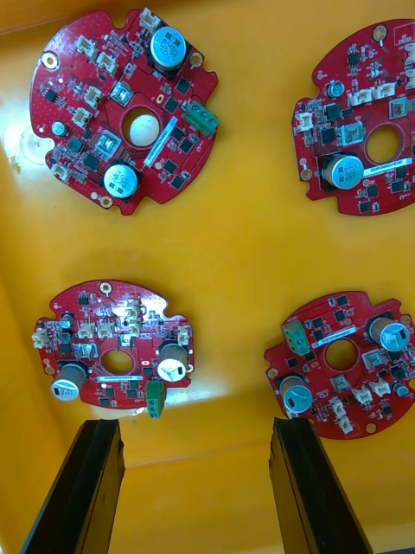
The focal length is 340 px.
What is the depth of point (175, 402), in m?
0.218
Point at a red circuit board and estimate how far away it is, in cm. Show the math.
Pixel: (354, 314)
Edges: (339, 293), (339, 438)
Apparent size = 438 - 293 = 145 px
Real size ≈ 9.0 cm
Depth = focal length · real size / apparent size = 340 · 9.0 / 145 = 21.1 cm
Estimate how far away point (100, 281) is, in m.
0.182
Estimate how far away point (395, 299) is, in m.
0.197
